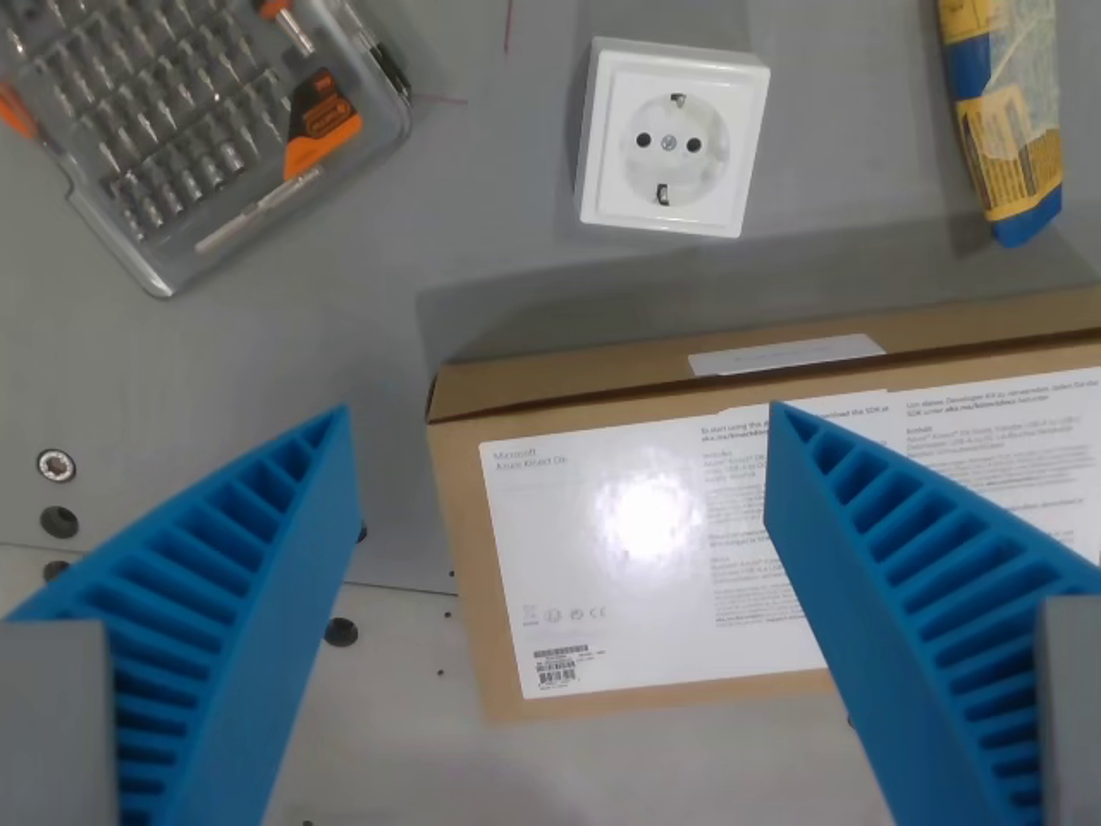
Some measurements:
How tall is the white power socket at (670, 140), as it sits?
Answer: 51 mm
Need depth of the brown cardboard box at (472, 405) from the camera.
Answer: 415 mm
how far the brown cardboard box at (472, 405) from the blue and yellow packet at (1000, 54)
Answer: 235 mm
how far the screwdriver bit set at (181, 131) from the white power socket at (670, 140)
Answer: 188 mm
